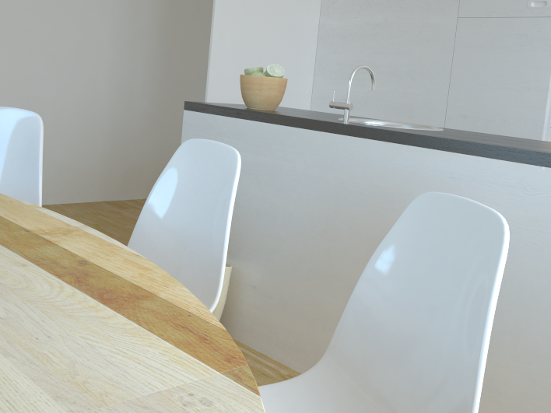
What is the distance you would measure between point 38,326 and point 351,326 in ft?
2.28

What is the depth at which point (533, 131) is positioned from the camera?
3797 mm

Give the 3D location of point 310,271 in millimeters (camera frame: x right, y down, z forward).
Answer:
(130, 239, 2578)

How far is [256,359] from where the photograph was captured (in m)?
2.72

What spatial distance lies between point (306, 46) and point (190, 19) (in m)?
1.37

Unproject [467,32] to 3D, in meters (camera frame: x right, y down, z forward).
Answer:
(1.13, -1.02, 4.03)

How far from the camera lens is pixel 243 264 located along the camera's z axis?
9.31 feet

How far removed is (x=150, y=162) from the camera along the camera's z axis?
224 inches

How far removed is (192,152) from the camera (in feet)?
6.29

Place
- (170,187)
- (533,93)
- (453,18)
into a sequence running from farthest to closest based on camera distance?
1. (453,18)
2. (533,93)
3. (170,187)

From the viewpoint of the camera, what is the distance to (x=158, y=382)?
2.62ft

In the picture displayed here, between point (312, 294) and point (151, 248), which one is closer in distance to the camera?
point (151, 248)

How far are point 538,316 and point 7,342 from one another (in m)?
1.55

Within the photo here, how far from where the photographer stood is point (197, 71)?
5839mm

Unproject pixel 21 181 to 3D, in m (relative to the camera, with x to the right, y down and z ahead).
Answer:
(-0.87, -0.08, 2.33)

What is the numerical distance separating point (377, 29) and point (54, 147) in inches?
98.3

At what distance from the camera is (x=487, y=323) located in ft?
3.65

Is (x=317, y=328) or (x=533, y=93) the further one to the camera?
(x=533, y=93)

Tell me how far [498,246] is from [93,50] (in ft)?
14.8

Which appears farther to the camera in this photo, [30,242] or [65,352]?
[30,242]

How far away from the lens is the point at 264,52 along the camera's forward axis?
4514 mm

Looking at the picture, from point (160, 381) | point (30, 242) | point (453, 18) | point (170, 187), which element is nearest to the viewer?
point (160, 381)

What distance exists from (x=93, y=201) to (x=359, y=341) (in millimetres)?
4308
